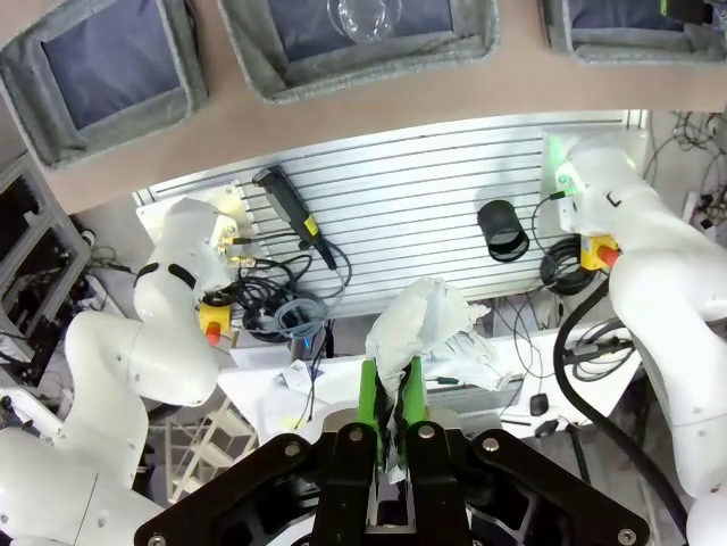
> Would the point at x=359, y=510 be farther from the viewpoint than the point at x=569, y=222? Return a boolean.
False
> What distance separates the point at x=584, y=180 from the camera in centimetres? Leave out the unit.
65
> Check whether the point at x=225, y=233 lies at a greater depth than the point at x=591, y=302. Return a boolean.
True
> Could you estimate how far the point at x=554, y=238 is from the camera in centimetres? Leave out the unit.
84
